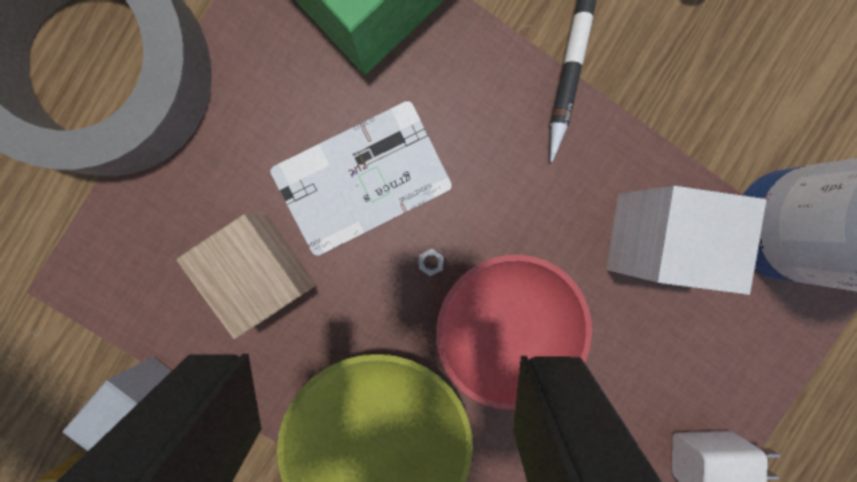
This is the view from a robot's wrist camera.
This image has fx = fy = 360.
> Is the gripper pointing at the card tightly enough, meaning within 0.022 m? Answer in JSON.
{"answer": false}
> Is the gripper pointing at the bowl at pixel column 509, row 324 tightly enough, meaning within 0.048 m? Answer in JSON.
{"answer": false}
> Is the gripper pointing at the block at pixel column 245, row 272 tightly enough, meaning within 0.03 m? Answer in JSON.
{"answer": false}
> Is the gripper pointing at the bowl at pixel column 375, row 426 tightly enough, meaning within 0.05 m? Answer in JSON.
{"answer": false}
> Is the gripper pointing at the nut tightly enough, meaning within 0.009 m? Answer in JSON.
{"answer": false}
